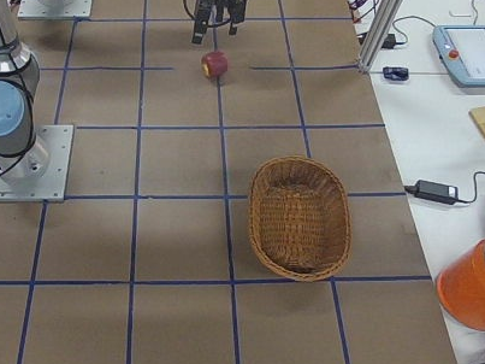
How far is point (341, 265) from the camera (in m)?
1.022
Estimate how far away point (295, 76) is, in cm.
140.1
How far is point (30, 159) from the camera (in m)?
1.159
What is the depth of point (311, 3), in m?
1.591
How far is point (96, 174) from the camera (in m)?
1.221
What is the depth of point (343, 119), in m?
1.309
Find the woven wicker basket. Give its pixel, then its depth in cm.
(300, 218), 112.6 cm
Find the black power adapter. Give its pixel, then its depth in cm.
(421, 188), 126.3 cm
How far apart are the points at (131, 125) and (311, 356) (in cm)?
78.8
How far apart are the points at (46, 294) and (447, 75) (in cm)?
144.4
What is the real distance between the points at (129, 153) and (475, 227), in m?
0.979
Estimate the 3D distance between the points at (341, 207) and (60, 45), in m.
1.039
